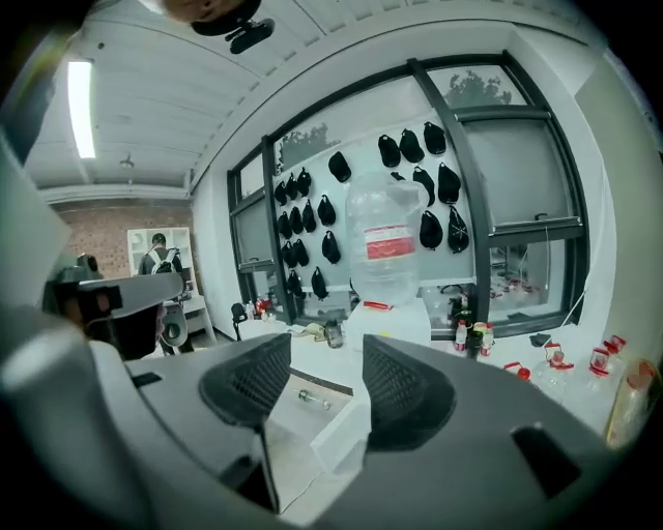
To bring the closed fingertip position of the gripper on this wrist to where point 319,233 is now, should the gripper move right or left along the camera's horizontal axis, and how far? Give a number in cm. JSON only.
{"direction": "left", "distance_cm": 10.2}

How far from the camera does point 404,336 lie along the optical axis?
458mm

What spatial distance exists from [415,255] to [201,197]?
307.1 centimetres

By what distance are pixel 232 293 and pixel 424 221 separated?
7.760 feet

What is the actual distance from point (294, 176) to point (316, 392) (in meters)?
1.965

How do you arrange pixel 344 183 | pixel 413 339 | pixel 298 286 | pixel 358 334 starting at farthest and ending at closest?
pixel 298 286, pixel 344 183, pixel 358 334, pixel 413 339

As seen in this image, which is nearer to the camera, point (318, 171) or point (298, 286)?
point (318, 171)

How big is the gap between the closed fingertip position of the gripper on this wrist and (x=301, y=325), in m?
1.588

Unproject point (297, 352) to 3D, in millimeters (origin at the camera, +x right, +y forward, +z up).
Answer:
(-294, 1223, -796)

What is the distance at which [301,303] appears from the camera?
1.668m

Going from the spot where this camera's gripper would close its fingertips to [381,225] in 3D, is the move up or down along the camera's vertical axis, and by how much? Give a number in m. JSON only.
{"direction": "up", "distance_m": 0.167}

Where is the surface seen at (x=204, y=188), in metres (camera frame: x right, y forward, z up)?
(-2.018, 1.955, 1.135)

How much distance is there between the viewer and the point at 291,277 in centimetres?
154.8

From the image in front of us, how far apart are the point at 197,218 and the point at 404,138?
10.464 feet

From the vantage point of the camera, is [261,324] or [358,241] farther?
[261,324]

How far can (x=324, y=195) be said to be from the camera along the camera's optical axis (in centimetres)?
127.7

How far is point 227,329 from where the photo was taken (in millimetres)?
2021

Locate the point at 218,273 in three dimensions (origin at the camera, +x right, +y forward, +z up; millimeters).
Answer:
(-1561, 1874, -185)

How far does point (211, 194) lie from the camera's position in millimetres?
1795

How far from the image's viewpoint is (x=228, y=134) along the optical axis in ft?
4.514

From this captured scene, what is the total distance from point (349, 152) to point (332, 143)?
0.754 feet

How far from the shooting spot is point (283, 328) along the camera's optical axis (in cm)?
151.2

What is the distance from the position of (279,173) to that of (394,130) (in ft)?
3.988

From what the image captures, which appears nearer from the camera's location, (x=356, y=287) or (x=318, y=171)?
(x=356, y=287)

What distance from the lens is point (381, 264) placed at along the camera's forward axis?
499 millimetres

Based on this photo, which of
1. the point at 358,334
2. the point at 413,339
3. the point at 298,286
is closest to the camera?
the point at 413,339

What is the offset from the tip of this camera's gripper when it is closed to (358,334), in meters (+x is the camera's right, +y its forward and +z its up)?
(0.104, 0.419, -0.214)
